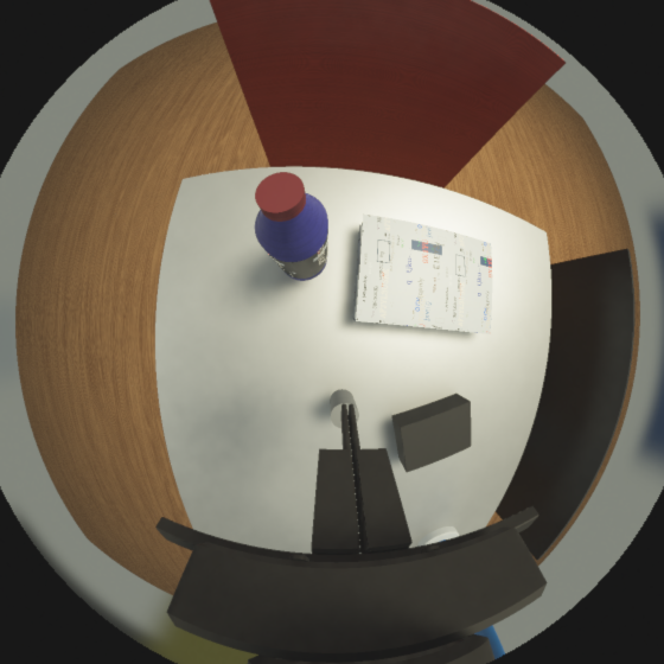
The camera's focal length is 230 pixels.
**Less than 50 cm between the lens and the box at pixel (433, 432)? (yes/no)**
Yes.

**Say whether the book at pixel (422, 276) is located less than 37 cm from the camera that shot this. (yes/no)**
Yes.

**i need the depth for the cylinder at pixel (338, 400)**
Estimated at 24.3 cm.

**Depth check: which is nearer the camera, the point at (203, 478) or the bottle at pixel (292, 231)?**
The bottle at pixel (292, 231) is closer.

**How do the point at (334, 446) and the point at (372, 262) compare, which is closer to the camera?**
the point at (372, 262)

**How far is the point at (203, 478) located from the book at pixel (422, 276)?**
Looks like 44.5 cm.

